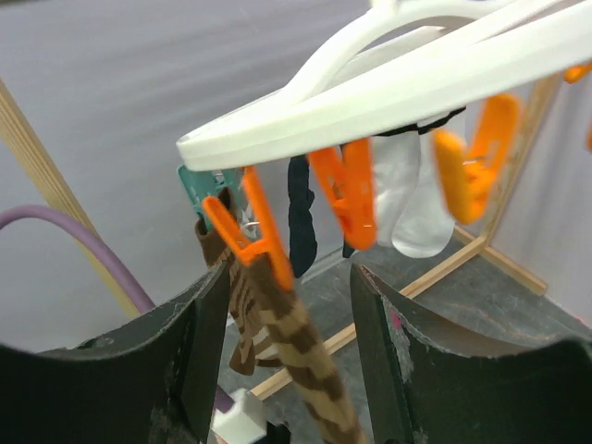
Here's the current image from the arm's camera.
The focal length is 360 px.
**how far is the dark sock near (x=301, y=216) from the orange clip near (x=268, y=242) in real life
Tell me briefly.**
About 32.4 cm.

**From the camera, how far is the white sock near (x=404, y=198)? Tell me briefly.**
Approximately 49.6 cm.

**Depth of the dark sock near (x=301, y=216) from the viewer? Tell me briefly.**
Looks like 49.3 cm.

**What's the range from the camera to the orange clip near (x=268, y=242)? Tell me briefly.**
It's 17.0 cm away.

**Which sits further from the lens, the spot at pixel (x=277, y=388) or the spot at pixel (x=196, y=334)? Tell me briefly.**
The spot at pixel (x=277, y=388) lies farther out.

**Find how much deeper the spot at pixel (x=113, y=143) is than the spot at pixel (x=376, y=352) in this image. Tell me briefly.**
Something like 35.4 cm.

**Work out which of the spot at pixel (x=462, y=59) and the spot at pixel (x=251, y=180) is closer to the camera. Tell me briefly.**
Closer: the spot at pixel (x=462, y=59)

